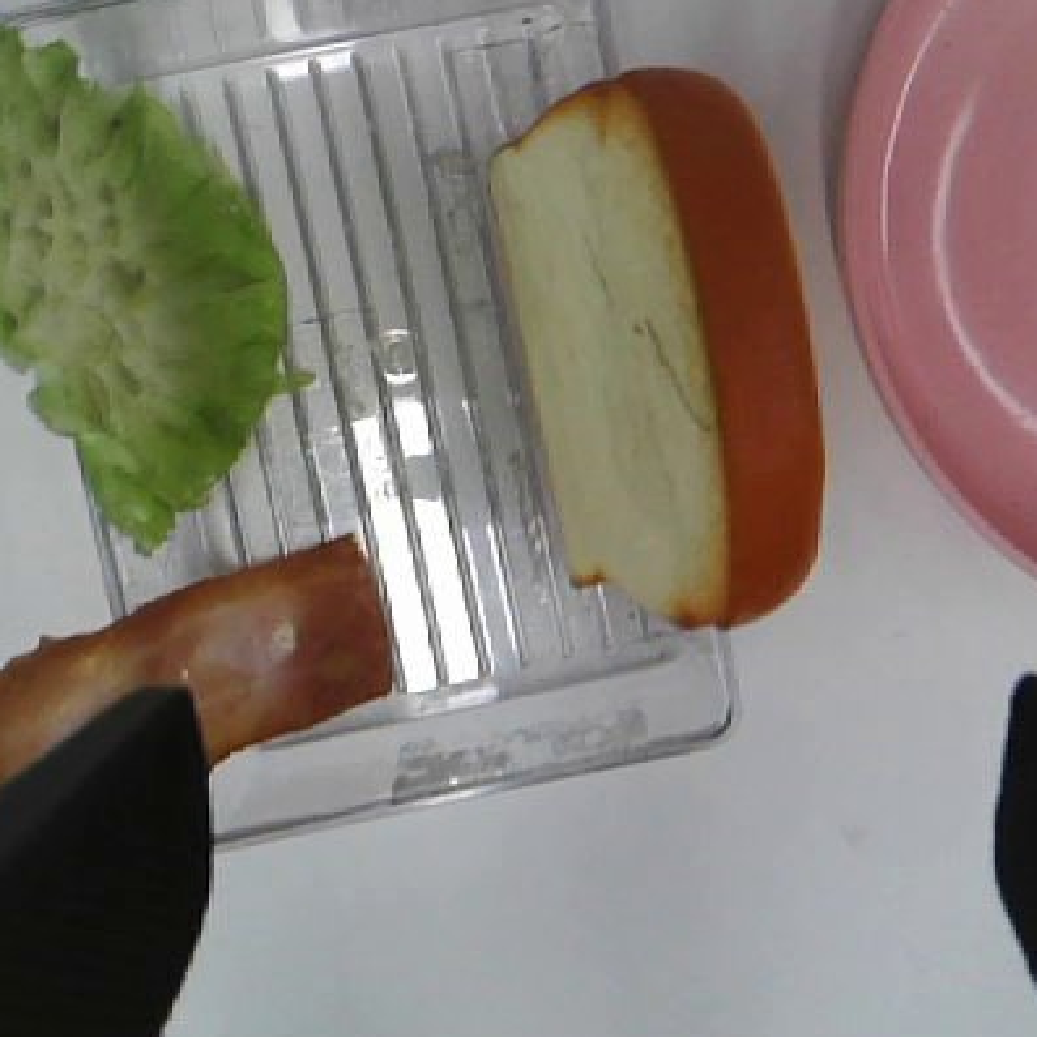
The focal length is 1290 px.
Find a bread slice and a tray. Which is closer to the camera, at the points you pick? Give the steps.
Bread slice: at (649, 257), depth ≈ 21.4 cm
Tray: at (353, 48), depth ≈ 32.7 cm
Compare the depths: 21.4 < 32.7
Closer: bread slice
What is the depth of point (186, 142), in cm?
32.2
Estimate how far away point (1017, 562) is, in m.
0.314
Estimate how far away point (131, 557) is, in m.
0.333
